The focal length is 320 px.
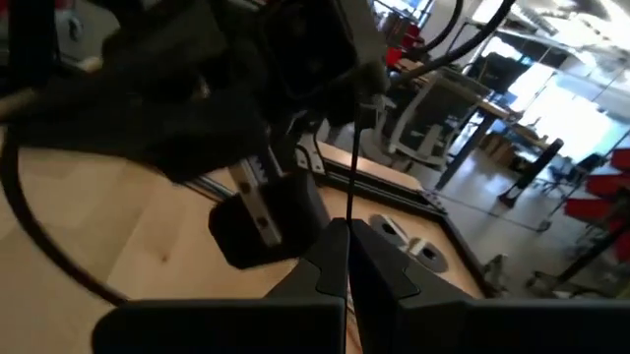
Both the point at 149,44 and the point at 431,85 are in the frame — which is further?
the point at 431,85

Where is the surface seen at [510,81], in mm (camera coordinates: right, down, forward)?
(2103, -1058, 3444)

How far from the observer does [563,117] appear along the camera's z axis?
4.070 m

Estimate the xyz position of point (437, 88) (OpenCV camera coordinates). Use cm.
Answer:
(80.4, -60.5, 213.2)

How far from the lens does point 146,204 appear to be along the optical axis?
14.17 inches

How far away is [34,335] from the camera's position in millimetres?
220

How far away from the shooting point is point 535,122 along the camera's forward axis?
4.271 meters

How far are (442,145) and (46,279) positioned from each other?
7.684ft

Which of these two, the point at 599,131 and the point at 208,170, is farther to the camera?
the point at 599,131

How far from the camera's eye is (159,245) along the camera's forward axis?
12.79 inches

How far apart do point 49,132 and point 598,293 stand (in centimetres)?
348.5

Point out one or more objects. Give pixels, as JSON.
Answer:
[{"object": "thin black strip", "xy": [351, 167]}]

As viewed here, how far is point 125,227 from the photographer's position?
32.4 cm

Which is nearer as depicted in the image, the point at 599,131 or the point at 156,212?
the point at 156,212

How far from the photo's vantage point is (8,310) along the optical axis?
22.5cm

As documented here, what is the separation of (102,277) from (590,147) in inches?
197.68

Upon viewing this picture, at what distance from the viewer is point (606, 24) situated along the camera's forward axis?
3.918 meters

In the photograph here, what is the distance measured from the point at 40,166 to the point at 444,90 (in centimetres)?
222.1
